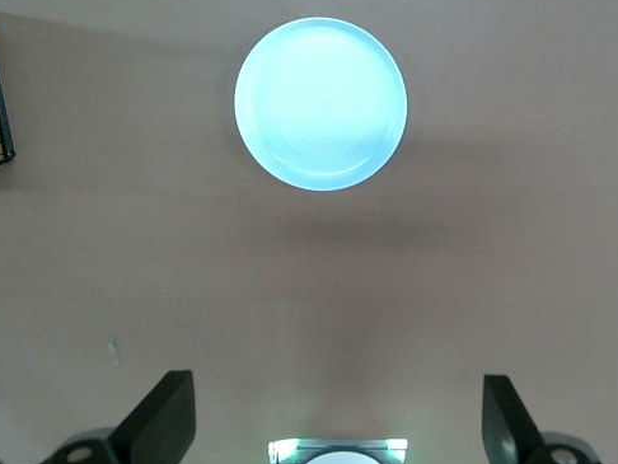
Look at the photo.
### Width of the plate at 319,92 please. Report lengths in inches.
7.4

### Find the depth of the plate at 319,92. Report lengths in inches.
21.3

